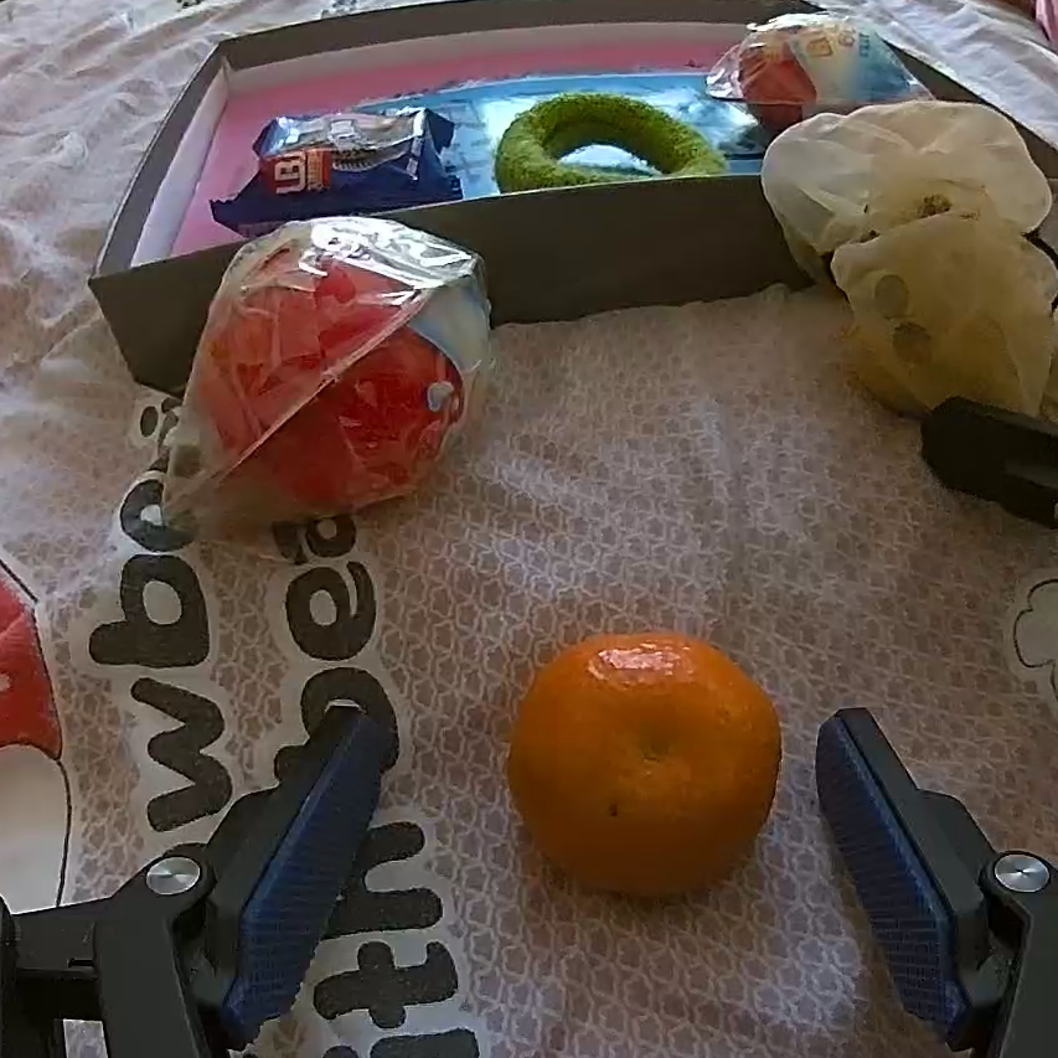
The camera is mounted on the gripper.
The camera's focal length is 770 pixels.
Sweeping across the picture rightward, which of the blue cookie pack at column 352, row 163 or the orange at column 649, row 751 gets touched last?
The orange
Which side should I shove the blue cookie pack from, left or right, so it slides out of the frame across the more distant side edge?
Left
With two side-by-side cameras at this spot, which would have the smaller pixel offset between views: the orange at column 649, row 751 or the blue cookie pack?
The blue cookie pack
